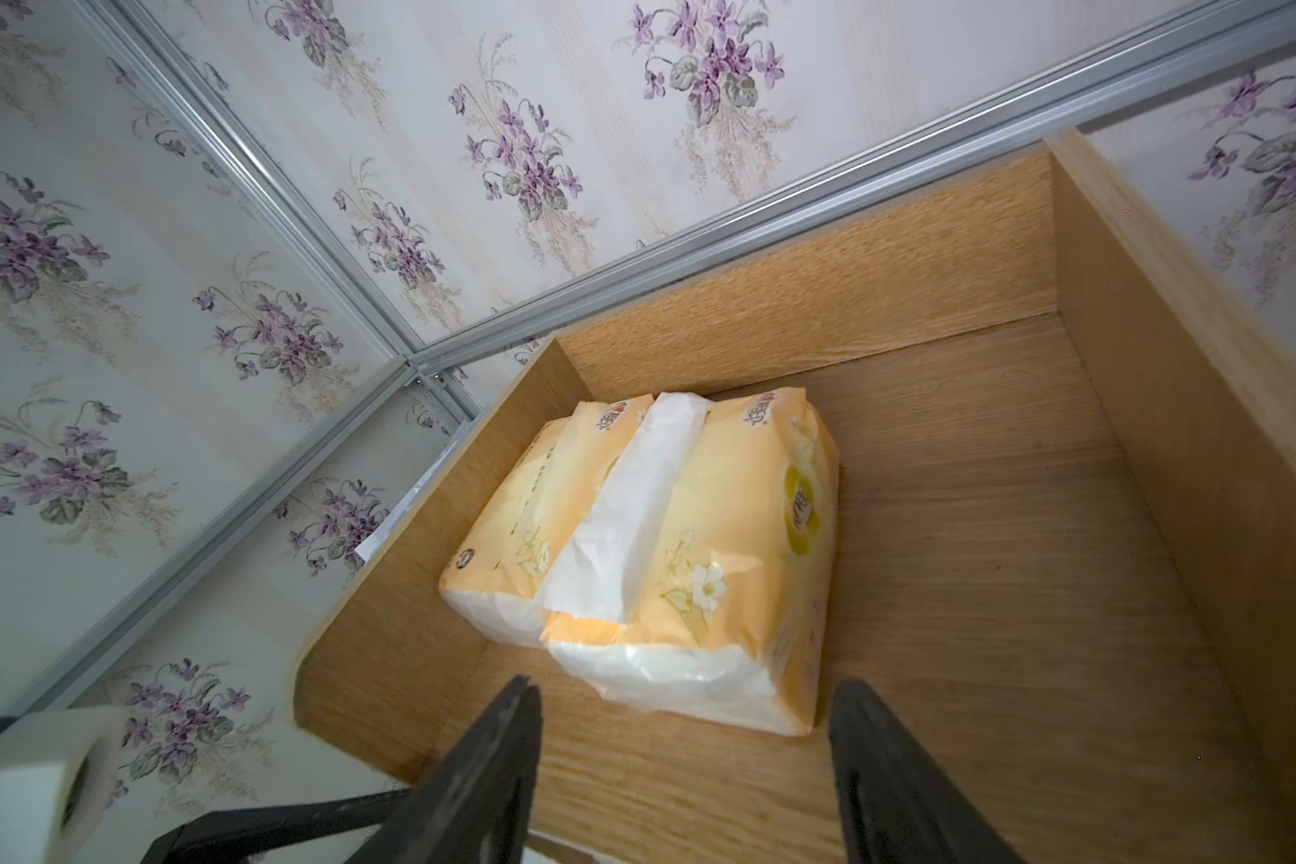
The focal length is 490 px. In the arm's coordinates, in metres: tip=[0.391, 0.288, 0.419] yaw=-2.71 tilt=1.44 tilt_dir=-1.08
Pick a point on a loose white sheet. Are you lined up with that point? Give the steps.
Loose white sheet: pixel (637, 509)
Spot straight below the gripper: (816, 857)
Gap right in the image: about -0.031 m
Gap up in the image: about 0.093 m
Image right, in the arm's axes = (cos(yaw), sin(yaw)) = (cos(-2.71), sin(-2.71)) = (-0.908, -0.418)
Image up, in the arm's axes = (-sin(yaw), cos(yaw)) = (0.418, -0.908)
Move = gap right * image right + gap up * image up = -0.031 * (-0.908, -0.418) + 0.093 * (0.418, -0.908) = (0.067, -0.071) m
New position = tip + move = (0.391, 0.288) + (0.067, -0.071) = (0.458, 0.217) m
Length of the move = sqrt(0.067^2 + (-0.071)^2) = 0.098 m
Lined up (within 0.02 m)? 0.098 >= 0.02, so no
